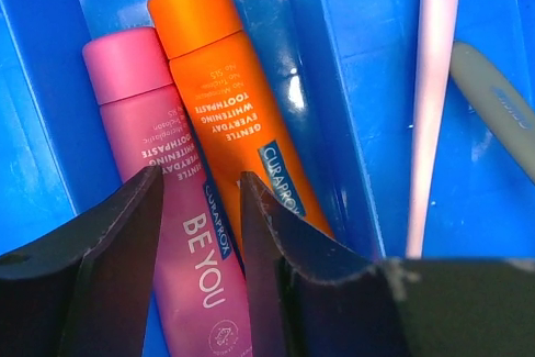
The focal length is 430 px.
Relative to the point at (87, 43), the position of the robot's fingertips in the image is lower.
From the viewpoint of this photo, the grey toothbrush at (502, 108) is 0.148 meters away.
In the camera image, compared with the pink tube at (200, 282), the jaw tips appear higher.
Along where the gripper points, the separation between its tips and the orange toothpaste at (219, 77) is 0.025 meters.
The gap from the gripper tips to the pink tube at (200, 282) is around 0.044 meters.
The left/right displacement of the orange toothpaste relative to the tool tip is 0.007 meters to the right.
